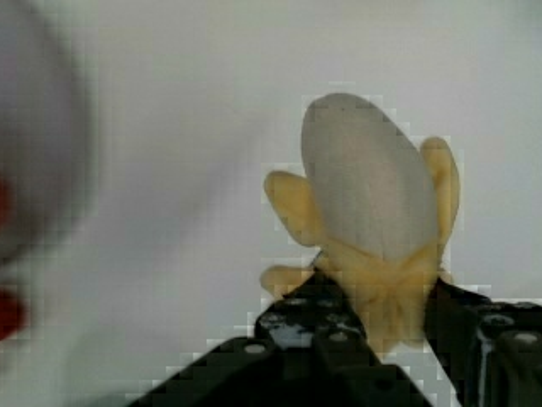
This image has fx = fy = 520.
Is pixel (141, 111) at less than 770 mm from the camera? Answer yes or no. yes
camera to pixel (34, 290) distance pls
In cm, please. 37.8 cm
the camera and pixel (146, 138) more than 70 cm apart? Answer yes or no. no
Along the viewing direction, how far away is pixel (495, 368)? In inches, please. 4.7 in
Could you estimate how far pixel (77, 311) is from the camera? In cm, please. 37.6 cm
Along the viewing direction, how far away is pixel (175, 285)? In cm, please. 37.2 cm
